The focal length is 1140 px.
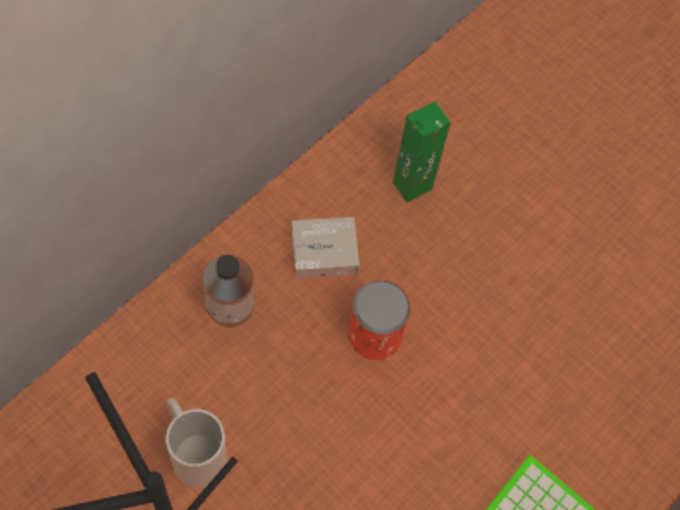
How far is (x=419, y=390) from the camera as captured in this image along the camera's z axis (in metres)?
1.549

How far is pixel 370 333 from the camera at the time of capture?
57.96 inches

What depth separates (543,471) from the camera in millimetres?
1499

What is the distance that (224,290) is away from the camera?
147.8 centimetres

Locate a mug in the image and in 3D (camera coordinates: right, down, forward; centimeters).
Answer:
(195,445), at (-18.7, 24.6, 149.7)

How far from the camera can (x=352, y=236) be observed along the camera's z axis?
160.2 centimetres

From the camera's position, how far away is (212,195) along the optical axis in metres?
2.217

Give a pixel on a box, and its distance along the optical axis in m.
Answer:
(324, 247), 1.594 m

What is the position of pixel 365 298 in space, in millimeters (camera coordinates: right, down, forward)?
(33, 56, 1480)

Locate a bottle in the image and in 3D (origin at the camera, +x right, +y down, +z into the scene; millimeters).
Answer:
(229, 290), at (-142, 45, 1478)

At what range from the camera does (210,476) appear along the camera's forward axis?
1.446 metres

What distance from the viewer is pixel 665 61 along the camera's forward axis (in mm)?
1796
